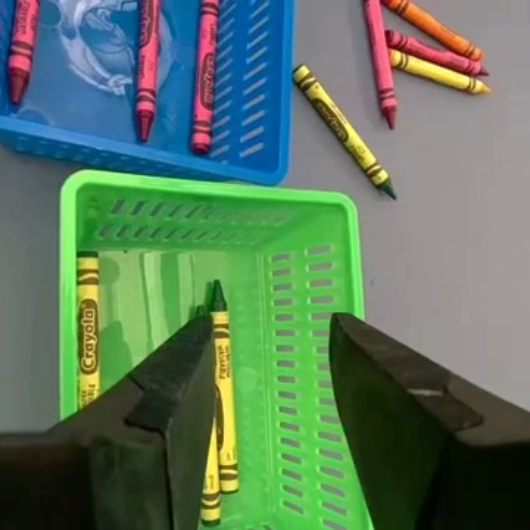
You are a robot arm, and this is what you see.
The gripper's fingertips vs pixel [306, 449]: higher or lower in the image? Higher.
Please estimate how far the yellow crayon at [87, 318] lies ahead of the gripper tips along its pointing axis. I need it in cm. About 6.3 centimeters.
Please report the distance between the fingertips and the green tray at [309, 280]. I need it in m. About 0.105 meters.
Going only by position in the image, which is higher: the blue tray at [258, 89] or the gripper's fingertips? The blue tray at [258, 89].
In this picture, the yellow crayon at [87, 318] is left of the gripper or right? Left.
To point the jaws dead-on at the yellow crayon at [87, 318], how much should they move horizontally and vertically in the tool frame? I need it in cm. Left by 6.2 centimeters, then down by 2.6 centimeters.
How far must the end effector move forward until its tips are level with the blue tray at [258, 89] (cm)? About 11.2 centimeters.
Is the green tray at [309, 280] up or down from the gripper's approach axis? Down.
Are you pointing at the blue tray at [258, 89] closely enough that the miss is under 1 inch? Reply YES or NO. NO.
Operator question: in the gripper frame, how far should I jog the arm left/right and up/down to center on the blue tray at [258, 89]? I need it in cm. Right by 0.3 centimeters, then up by 5.4 centimeters.
